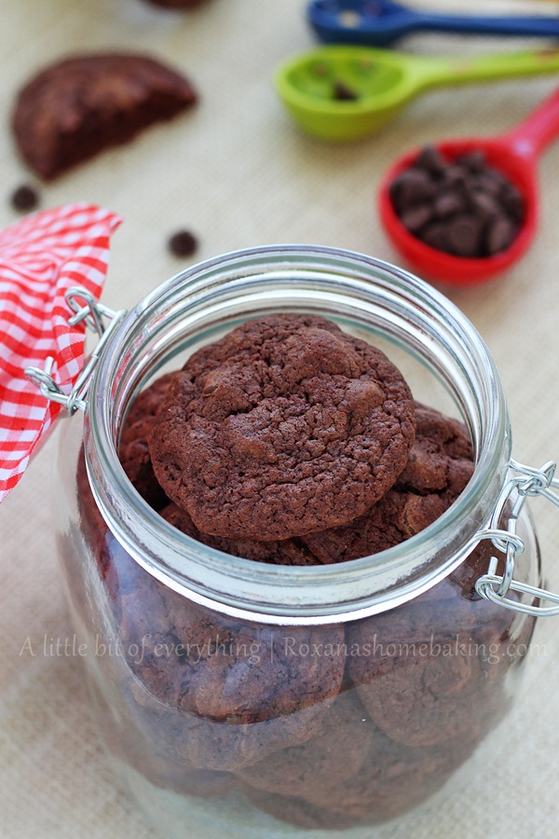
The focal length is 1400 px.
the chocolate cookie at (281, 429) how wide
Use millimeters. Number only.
58
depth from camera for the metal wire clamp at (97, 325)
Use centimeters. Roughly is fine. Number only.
35
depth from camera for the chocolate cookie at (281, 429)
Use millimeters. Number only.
308
